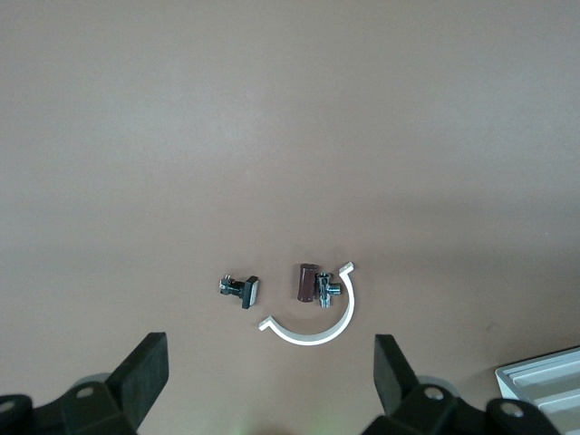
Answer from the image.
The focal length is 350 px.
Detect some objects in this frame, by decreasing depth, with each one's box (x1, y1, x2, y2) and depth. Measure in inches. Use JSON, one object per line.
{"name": "white curved plastic part", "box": [258, 262, 354, 346], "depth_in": 24.4}
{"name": "dark brown cylinder", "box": [297, 264, 318, 303], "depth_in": 23.2}
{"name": "light gray plastic tray", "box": [496, 347, 580, 435], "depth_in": 22.6}

